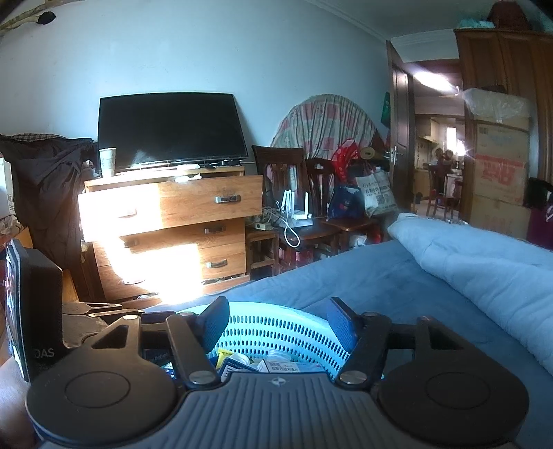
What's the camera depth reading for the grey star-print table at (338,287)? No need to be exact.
I can't tell, because I don't see any grey star-print table.

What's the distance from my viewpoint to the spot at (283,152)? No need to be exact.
1802mm, roughly.

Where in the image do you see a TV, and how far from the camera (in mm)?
(169,131), 1241mm

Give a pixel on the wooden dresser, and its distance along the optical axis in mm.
(194,221), 1029mm

